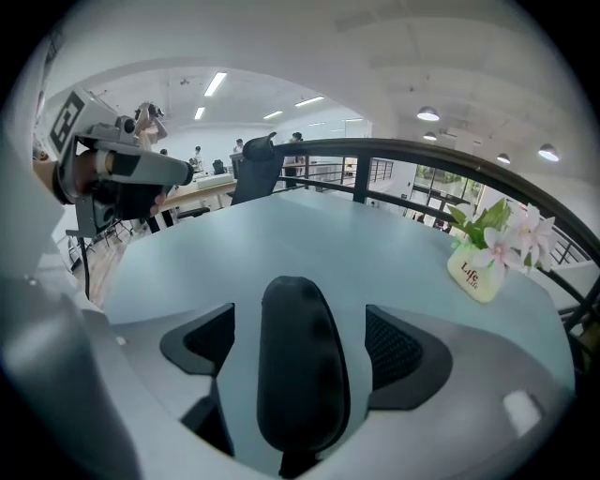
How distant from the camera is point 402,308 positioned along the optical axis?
0.522ft

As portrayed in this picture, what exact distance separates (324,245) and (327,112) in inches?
217.58

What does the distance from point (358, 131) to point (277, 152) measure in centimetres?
449.8

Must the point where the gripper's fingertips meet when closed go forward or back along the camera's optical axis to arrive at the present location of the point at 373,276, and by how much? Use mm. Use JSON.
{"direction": "forward", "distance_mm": 112}

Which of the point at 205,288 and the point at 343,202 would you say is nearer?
the point at 205,288

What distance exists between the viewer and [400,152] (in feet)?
1.33

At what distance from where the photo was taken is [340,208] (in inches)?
19.29

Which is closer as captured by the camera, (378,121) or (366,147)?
(366,147)

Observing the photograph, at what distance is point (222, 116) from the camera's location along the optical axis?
3.95 m

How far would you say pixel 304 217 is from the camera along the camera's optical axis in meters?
0.43

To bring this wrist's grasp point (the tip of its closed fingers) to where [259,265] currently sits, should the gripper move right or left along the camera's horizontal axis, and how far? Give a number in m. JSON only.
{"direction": "left", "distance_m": 0.066}

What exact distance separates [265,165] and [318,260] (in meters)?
0.75

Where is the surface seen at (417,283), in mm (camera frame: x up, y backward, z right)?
(-80, -193, 203)

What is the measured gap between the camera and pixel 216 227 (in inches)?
15.20

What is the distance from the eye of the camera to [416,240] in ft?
0.99

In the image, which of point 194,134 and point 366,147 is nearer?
point 366,147

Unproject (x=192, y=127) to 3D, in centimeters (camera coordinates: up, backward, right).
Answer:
(393.2, -354.0, -380.5)

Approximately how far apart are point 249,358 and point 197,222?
456 mm

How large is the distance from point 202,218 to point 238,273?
33.9 cm

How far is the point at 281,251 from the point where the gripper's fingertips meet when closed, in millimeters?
182

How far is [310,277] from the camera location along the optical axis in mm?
226

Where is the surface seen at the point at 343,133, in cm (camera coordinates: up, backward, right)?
(335.8, -387.5, 144.6)

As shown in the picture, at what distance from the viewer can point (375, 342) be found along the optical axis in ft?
0.20

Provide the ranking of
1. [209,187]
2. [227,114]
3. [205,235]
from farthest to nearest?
1. [227,114]
2. [209,187]
3. [205,235]

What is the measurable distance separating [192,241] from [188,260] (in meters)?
0.09

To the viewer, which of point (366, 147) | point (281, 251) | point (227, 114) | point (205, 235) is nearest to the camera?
point (281, 251)

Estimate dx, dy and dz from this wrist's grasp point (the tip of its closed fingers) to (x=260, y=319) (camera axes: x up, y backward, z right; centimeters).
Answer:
(-5.4, -5.7, -4.3)
